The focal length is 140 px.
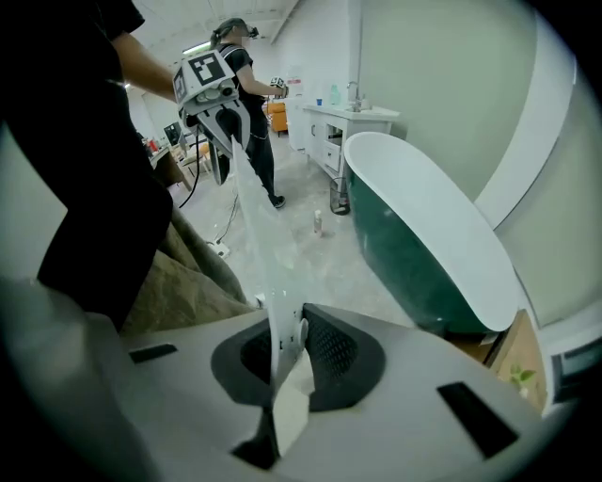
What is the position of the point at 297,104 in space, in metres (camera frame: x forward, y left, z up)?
(1.763, 0.073, 2.060)

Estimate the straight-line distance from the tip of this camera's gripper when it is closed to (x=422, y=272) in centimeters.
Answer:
68.5

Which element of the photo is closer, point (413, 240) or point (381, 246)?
point (413, 240)

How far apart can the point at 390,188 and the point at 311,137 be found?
1.190 meters

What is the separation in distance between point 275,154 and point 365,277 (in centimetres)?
229.1

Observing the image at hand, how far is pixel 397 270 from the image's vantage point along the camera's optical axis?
690mm

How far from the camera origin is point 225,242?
1.217 metres

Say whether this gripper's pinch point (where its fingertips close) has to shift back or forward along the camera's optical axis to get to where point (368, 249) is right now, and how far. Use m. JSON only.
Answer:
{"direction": "forward", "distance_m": 0.779}

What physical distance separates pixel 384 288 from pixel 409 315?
0.834 ft

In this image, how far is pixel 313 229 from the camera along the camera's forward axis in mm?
1220

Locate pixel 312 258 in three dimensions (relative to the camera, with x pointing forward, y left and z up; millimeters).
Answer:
(1058, -78, -172)

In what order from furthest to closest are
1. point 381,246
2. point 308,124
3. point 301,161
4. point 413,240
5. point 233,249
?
point 301,161
point 308,124
point 233,249
point 381,246
point 413,240

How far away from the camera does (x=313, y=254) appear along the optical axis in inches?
42.43

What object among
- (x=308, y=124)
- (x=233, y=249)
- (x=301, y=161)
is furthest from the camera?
(x=301, y=161)

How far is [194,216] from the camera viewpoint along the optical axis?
4.814 feet

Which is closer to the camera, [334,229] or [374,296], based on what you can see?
[374,296]

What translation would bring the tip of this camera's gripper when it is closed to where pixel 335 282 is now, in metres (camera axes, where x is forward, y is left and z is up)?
(0.831, -0.234, -0.273)

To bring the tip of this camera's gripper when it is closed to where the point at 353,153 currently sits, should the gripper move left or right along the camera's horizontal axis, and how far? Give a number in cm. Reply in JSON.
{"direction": "right", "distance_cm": 30.0}

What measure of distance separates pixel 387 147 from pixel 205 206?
195.6cm

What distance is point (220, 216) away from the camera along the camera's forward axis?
1.435 m

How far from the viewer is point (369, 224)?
0.749m

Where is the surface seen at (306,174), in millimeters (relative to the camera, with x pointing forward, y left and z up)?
(1755, -49, 786)

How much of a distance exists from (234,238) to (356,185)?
1.096m

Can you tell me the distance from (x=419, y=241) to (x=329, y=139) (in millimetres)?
1251

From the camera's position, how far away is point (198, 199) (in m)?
1.680

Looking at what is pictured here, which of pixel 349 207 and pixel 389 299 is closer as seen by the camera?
pixel 389 299

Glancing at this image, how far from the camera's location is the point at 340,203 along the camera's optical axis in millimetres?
1250
